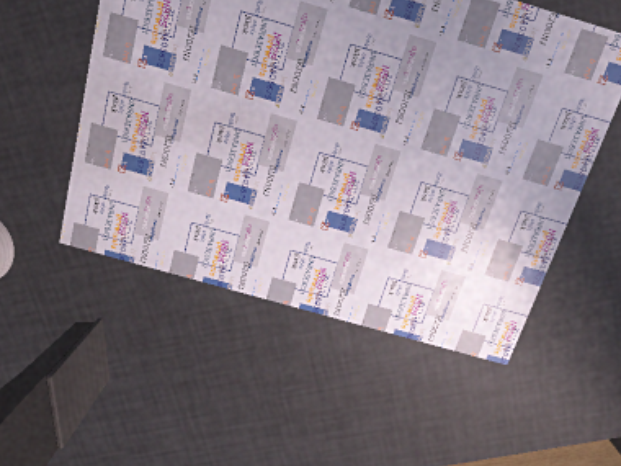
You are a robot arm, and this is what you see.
Need the farther of the spot at pixel (468, 58) and the spot at pixel (90, 277) from the camera.
The spot at pixel (90, 277).
Are the camera and the spot at pixel (53, 290) separated by more than 0.2m? Reply YES or NO.
YES.
Distance of the spot at pixel (116, 213) from camera < 0.5m? Reply YES or NO.
YES.
